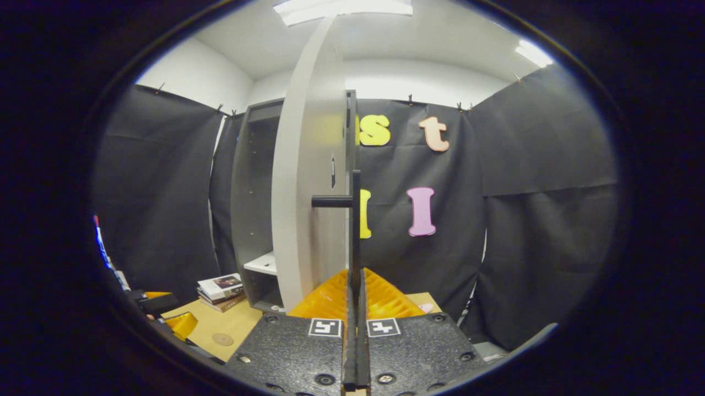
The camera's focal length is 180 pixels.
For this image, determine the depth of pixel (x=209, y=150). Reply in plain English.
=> The range from the camera to pixel (x=209, y=150) is 74.2 cm.
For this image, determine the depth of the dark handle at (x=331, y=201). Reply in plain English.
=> The range from the camera to the dark handle at (x=331, y=201) is 12.1 cm.
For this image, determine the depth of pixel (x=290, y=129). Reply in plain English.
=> The range from the camera to pixel (x=290, y=129) is 9.1 cm.
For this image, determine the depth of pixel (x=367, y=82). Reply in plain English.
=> The range from the camera to pixel (x=367, y=82) is 101.9 cm.
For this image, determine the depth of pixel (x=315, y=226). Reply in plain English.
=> The range from the camera to pixel (x=315, y=226) is 13.1 cm.
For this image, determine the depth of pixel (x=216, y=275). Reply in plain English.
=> The range from the camera to pixel (x=216, y=275) is 73.6 cm.
